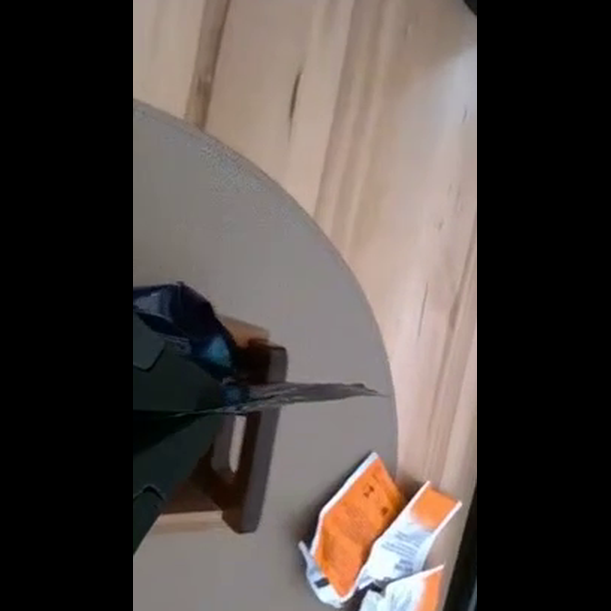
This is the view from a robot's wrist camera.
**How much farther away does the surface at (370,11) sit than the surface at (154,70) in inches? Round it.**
The extra depth of the surface at (370,11) over the surface at (154,70) is 2 in.

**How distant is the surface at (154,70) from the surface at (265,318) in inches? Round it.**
Taking depth into account, the surface at (265,318) and the surface at (154,70) are 4 in apart.

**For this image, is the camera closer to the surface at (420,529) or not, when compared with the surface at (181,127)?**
nope

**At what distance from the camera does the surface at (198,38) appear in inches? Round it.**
From the viewpoint of this photo, the surface at (198,38) is 8 in away.

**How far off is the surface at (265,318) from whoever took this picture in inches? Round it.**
In this image, the depth of the surface at (265,318) is roughly 9 in.

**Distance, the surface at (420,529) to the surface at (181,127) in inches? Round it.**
The Euclidean distance from the surface at (420,529) to the surface at (181,127) measures 11 in.

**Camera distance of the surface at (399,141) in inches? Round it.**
From the viewpoint of this photo, the surface at (399,141) is 11 in away.

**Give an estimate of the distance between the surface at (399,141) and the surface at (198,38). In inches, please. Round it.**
The actual distance between the surface at (399,141) and the surface at (198,38) is close to 4 in.

